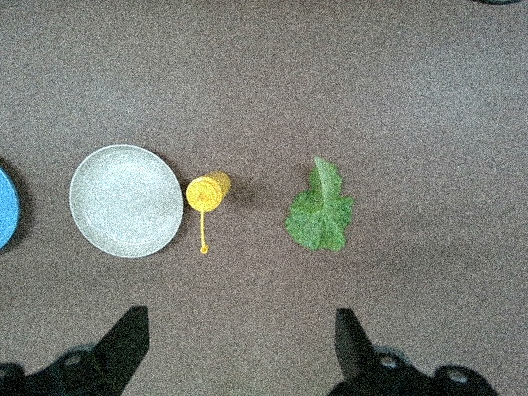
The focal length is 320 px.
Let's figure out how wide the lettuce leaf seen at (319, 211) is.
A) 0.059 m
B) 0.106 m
B) 0.106 m
